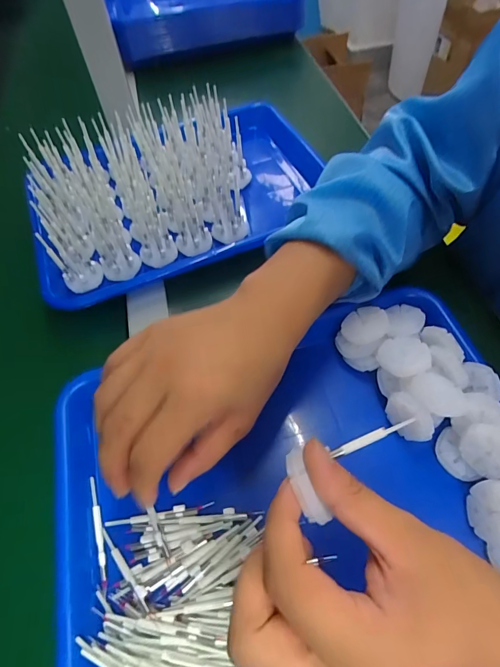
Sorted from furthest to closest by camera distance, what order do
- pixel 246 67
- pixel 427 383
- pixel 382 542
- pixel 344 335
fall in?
pixel 246 67 → pixel 344 335 → pixel 427 383 → pixel 382 542

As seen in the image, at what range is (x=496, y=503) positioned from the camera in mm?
248

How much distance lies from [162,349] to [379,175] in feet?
0.706

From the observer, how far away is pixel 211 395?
22.6cm

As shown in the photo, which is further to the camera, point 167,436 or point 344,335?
point 344,335

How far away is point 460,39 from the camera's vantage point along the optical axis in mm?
1406

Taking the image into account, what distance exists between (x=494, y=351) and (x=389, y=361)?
117mm

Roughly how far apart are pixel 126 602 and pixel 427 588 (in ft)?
0.599

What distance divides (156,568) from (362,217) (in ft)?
0.968

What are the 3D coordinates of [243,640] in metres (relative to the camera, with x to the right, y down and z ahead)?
(-0.003, 0.126, 0.160)

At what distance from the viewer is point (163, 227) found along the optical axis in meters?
0.430

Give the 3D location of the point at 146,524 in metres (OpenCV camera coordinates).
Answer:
(-0.072, 0.134, 0.273)

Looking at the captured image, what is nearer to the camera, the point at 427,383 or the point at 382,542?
the point at 382,542

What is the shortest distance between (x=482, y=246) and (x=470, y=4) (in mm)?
1584

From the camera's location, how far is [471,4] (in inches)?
53.84

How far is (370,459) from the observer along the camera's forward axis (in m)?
0.304

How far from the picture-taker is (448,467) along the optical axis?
0.923 ft

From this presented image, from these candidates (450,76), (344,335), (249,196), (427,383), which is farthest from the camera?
(450,76)

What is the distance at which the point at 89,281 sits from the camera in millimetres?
395

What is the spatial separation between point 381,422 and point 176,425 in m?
0.179

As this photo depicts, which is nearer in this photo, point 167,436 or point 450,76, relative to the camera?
point 167,436

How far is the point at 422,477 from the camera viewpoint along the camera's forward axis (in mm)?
290

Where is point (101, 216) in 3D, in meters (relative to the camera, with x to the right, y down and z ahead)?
(-0.162, -0.128, 0.424)
